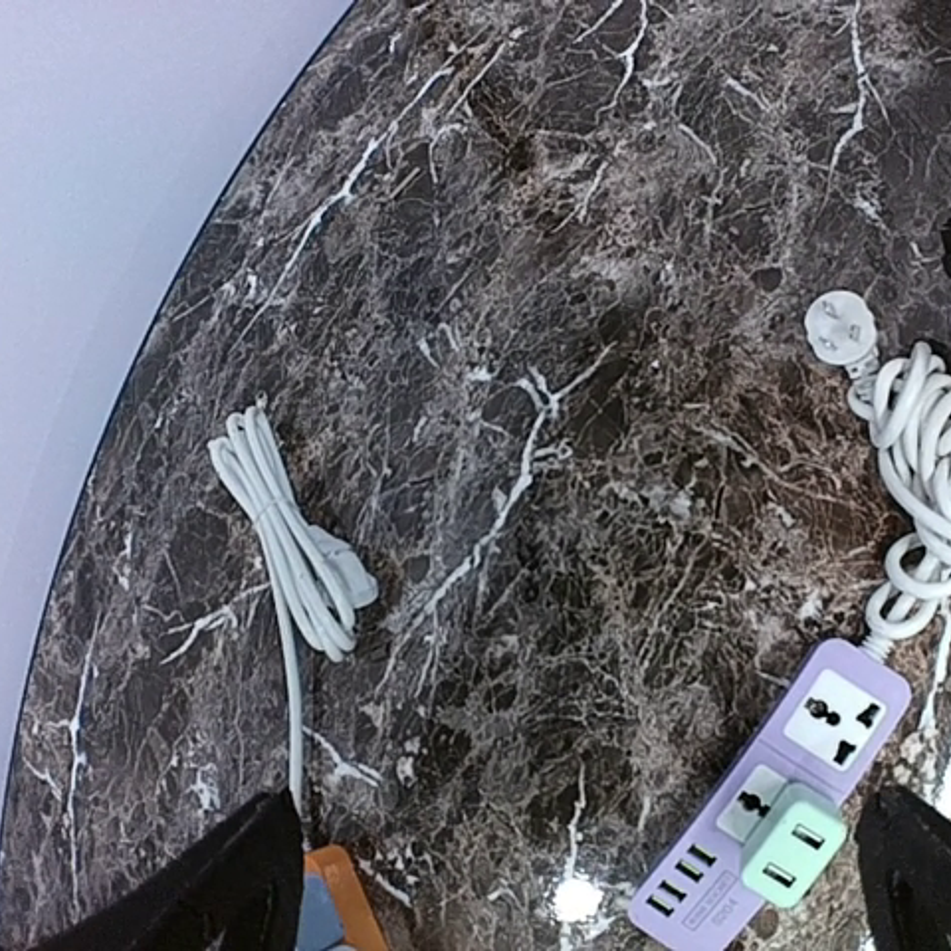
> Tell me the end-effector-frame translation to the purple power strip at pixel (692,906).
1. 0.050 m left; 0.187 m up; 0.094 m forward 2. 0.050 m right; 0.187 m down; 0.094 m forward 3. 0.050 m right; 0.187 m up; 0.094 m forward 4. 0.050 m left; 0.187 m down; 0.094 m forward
2
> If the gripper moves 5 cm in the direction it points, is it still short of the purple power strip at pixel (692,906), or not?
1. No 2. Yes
2
